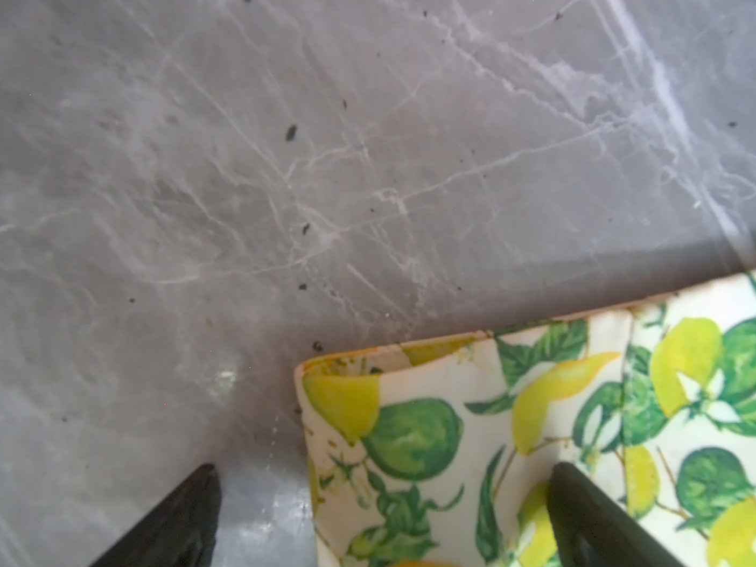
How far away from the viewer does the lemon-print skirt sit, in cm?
around 9.6 centimeters
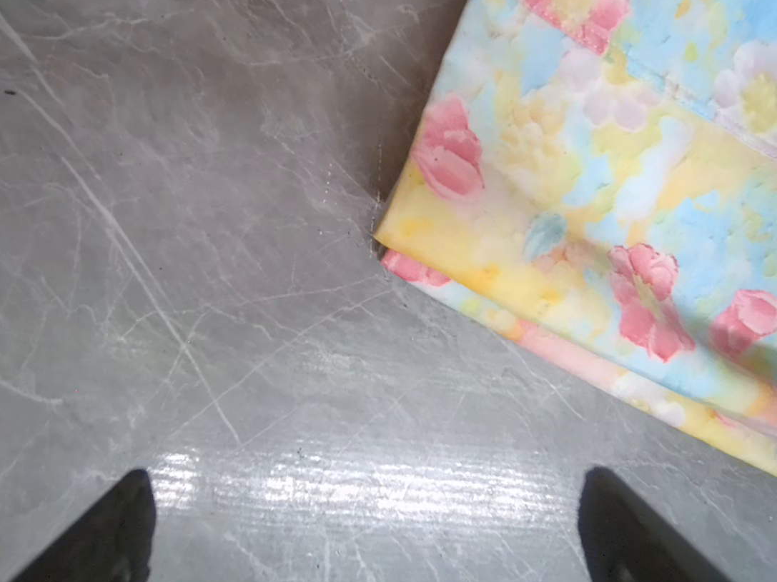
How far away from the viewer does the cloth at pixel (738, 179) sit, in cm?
around 19.6 centimeters
